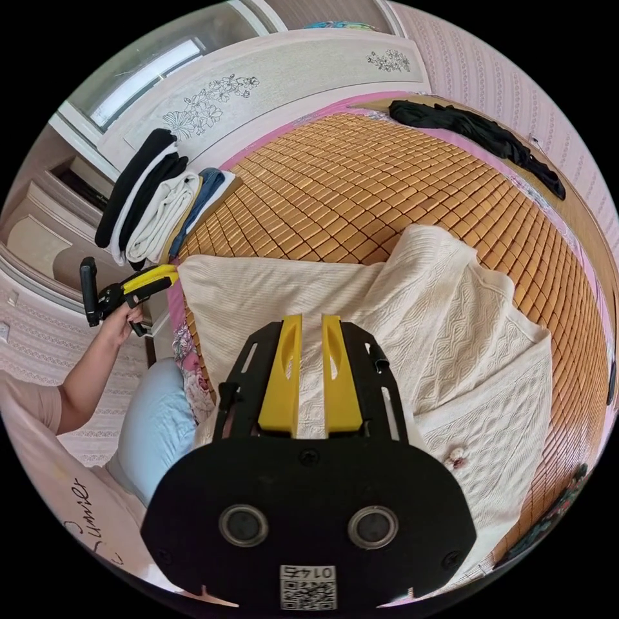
> I need to know which is nearer the camera, point (189, 252) or point (173, 428). Answer in a sentence.
Point (173, 428) is nearer.
> I need to know which is nearer the camera, point (192, 380) or point (238, 220). Answer in a sentence.
Point (192, 380) is nearer.
> I need to know which is nearer the camera, point (268, 202) or point (373, 288). Answer in a sentence.
Point (373, 288) is nearer.
> In this picture, how far from the camera is point (263, 257) (centimeters)? Roughly is fine. Answer in a sentence.
That's 31 cm.
